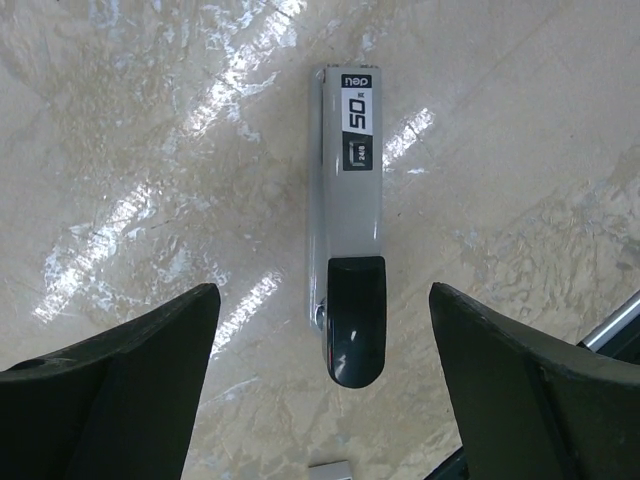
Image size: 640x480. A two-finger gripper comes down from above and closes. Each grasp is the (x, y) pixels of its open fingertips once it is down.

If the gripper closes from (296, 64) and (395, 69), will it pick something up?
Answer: No

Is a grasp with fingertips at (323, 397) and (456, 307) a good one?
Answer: No

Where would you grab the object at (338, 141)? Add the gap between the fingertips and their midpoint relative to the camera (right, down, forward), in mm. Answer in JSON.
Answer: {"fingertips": [[298, 222], [393, 221]], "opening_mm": 47, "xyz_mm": [9, -12, 192]}

